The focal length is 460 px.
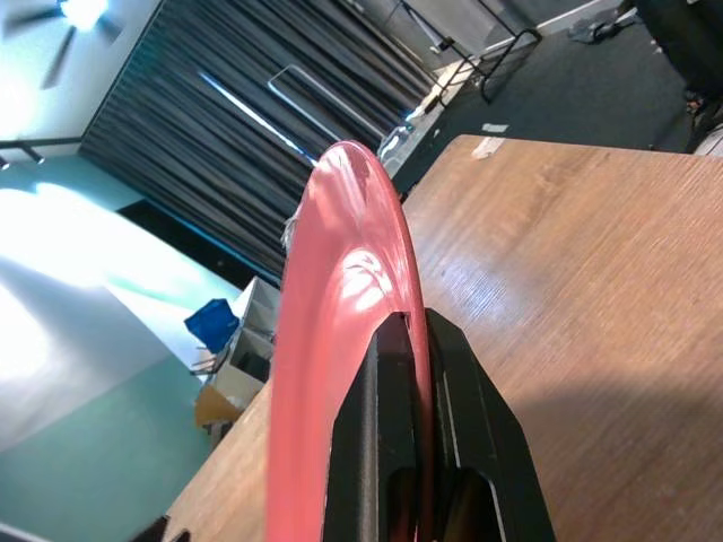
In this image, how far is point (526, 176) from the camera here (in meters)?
0.37

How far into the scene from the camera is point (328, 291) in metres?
0.20

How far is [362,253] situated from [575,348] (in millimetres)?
118

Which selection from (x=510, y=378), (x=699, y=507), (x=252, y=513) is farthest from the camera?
(x=252, y=513)

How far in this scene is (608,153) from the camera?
0.29 meters

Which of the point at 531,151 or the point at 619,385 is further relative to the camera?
the point at 531,151

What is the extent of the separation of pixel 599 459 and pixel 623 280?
0.280 feet

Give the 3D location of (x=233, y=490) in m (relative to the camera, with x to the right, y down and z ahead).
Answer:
(-0.158, 0.277, 0.562)

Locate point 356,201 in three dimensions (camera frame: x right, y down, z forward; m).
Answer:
(-0.002, -0.024, 0.167)

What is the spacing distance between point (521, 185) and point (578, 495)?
9.98 inches

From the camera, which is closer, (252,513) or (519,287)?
(519,287)

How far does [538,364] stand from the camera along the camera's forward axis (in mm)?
232

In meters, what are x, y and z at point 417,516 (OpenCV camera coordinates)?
(0.008, 0.037, 0.068)

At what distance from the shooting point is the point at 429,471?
0.229 ft

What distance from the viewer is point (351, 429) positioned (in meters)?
0.07

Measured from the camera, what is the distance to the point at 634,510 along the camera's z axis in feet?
0.51

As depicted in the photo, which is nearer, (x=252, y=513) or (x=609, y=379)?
(x=609, y=379)

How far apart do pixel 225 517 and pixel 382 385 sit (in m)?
0.55

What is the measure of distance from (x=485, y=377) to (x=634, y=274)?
0.558 ft

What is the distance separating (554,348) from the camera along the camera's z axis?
0.753 feet

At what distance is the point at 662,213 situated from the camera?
0.725ft

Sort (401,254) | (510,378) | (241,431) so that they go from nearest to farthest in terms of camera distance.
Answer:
(401,254)
(510,378)
(241,431)

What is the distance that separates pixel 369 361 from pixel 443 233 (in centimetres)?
38.3
